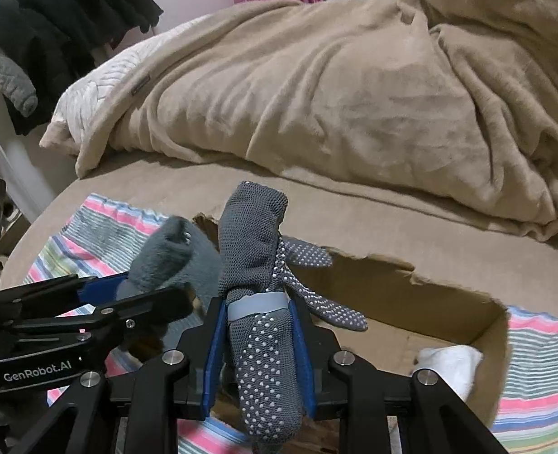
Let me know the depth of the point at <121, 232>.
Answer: 33.8 centimeters
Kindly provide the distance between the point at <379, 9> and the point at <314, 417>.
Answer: 59.9 centimeters
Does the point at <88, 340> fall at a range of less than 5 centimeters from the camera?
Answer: no
